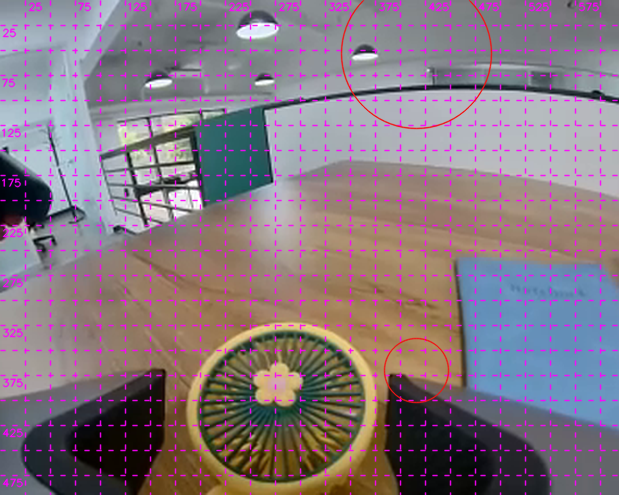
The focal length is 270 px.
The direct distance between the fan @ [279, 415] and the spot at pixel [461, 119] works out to 80.6 cm.
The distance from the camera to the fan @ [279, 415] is 10.9 cm.
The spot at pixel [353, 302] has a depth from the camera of 21.7 cm.
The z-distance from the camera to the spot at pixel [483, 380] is 13.1 cm.
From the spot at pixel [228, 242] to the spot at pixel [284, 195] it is 21.9 cm.
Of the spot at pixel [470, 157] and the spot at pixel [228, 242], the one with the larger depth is the spot at pixel [470, 157].
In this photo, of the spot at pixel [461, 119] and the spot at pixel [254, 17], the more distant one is the spot at pixel [254, 17].
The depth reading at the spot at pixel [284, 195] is 52.7 cm.
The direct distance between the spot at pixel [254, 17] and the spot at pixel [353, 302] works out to 363.5 cm.
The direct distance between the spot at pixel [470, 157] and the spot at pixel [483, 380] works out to 72.3 cm.
